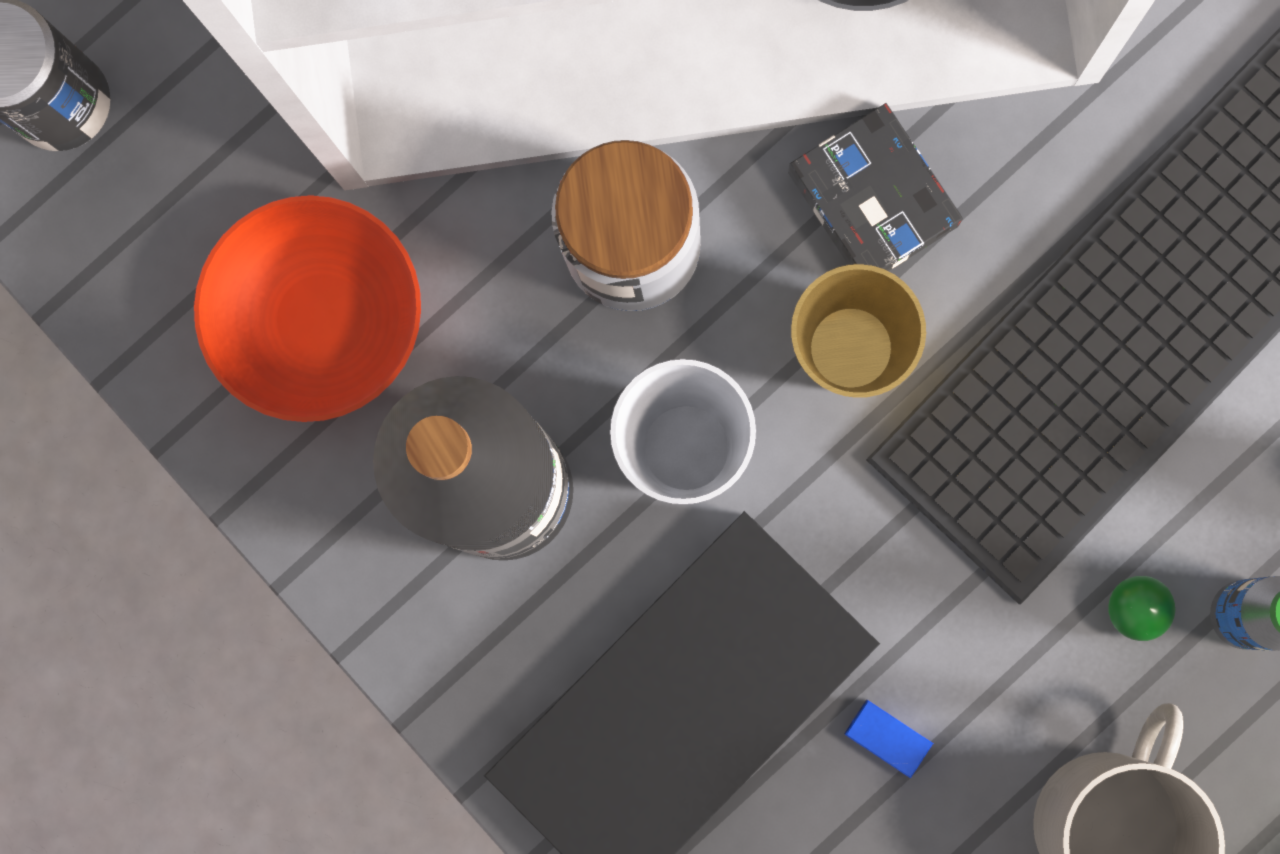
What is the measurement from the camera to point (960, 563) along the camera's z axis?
1301 millimetres

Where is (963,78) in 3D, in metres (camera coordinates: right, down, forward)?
(0.204, -0.219, 1.315)

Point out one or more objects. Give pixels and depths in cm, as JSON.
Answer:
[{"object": "bowl", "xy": [307, 308], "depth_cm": 132.9}, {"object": "box", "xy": [875, 192], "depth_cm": 129.6}]

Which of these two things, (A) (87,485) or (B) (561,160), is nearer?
(B) (561,160)

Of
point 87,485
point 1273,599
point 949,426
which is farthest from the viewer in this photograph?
point 87,485

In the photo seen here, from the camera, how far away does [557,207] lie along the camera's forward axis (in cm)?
121.2

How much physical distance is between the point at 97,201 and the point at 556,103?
11.94 inches

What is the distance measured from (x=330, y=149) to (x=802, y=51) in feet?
1.009

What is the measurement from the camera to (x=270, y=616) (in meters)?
2.203

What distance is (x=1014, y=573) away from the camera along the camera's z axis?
1282 mm

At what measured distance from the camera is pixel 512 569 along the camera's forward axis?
131.1 cm

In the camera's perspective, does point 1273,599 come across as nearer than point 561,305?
Yes

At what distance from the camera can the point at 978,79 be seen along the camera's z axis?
1.315 metres

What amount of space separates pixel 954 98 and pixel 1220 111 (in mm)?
165

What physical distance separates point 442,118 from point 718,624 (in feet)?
1.196

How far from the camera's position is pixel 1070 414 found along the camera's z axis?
4.233 feet

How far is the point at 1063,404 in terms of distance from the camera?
1294 mm

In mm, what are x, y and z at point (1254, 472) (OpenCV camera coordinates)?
(382, 28, 1299)
